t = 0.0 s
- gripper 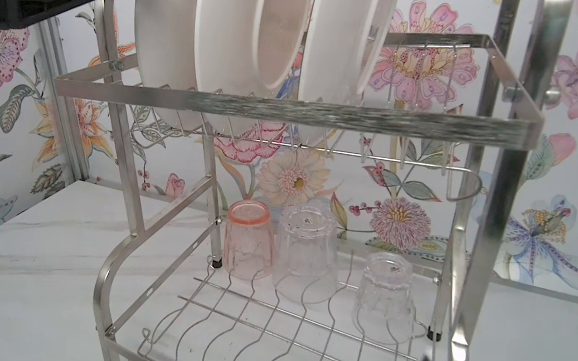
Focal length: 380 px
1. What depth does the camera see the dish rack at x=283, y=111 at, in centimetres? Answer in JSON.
{"answer_cm": 20.8}
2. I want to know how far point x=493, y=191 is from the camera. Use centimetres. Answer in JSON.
{"answer_cm": 25.2}
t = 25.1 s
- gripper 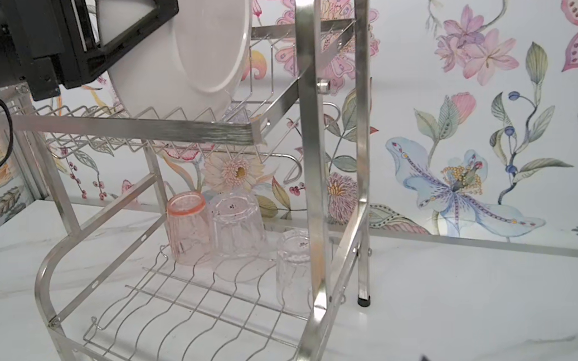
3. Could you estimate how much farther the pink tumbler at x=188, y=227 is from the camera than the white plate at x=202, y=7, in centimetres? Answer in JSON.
{"answer_cm": 23.2}
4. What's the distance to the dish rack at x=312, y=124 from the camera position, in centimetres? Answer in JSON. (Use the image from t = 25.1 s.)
{"answer_cm": 24.3}
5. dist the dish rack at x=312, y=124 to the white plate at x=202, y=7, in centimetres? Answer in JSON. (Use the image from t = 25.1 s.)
{"answer_cm": 11.9}
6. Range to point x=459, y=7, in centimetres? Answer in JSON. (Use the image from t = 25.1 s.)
{"answer_cm": 51.8}
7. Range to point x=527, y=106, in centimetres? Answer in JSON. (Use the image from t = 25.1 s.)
{"answer_cm": 55.9}
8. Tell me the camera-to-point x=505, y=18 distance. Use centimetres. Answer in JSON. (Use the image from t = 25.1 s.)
{"answer_cm": 51.4}
